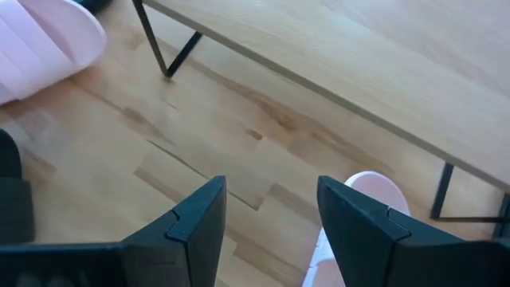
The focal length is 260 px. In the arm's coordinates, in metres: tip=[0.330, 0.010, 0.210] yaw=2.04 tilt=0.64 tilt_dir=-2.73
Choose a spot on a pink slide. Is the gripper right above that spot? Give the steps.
Pink slide: pixel (52, 33)
Where the gripper would land: (255, 207)
Offset right in the image: about -0.247 m
Offset up in the image: about 0.200 m
Image right, in the arm's axes = (cos(yaw), sin(yaw)) = (cos(2.04), sin(2.04)) = (-0.452, 0.892)
Image up, in the arm's axes = (-sin(yaw), cos(yaw)) = (-0.892, -0.452)
Move = offset right * image right + offset up * image up = -0.247 * (-0.452, 0.892) + 0.200 * (-0.892, -0.452) = (-0.067, -0.311) m
New position = tip + move = (0.330, 0.010) + (-0.067, -0.311) = (0.263, -0.301) m
Distance to move = sqrt((-0.067)^2 + (-0.311)^2) = 0.318 m
Lined up (within 0.02 m)? 0.318 >= 0.02, so no
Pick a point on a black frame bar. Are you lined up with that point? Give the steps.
Black frame bar: pixel (169, 71)
Where the gripper would land: (255, 207)
Offset right in the image: about -0.121 m
Offset up in the image: about 0.186 m
Image right, in the arm's axes = (cos(yaw), sin(yaw)) = (cos(2.04), sin(2.04)) = (-0.452, 0.892)
Image up, in the arm's axes = (-sin(yaw), cos(yaw)) = (-0.892, -0.452)
Move = offset right * image right + offset up * image up = -0.121 * (-0.452, 0.892) + 0.186 * (-0.892, -0.452) = (-0.111, -0.192) m
New position = tip + move = (0.330, 0.010) + (-0.111, -0.192) = (0.219, -0.182) m
Distance to move = sqrt((-0.111)^2 + (-0.192)^2) = 0.222 m
Lined up (within 0.02 m)? 0.222 >= 0.02, so no
